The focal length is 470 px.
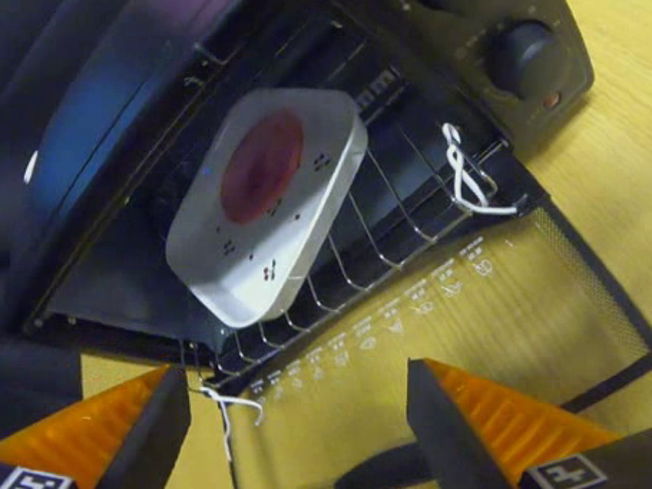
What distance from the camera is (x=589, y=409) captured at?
194 mm

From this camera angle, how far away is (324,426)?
302 mm

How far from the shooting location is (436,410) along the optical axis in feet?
0.409

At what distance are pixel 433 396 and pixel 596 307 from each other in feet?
0.434

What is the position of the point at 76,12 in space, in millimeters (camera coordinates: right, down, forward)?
(-350, -363, 512)

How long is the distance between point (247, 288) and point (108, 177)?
128 mm

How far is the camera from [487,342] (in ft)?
0.807

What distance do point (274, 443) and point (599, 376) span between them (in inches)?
9.27

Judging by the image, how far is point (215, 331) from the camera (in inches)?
12.97

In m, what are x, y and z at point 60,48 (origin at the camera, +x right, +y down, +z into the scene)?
(-0.383, -0.313, 0.541)

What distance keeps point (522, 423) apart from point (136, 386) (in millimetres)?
114

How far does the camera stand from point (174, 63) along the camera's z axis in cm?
13.8

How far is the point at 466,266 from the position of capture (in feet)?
0.883

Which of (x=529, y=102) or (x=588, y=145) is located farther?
(x=588, y=145)

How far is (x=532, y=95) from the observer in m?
0.179

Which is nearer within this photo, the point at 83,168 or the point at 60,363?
the point at 83,168

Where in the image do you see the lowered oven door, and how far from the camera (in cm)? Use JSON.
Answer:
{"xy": [457, 349], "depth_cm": 25.7}

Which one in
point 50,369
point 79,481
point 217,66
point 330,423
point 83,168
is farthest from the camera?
point 50,369
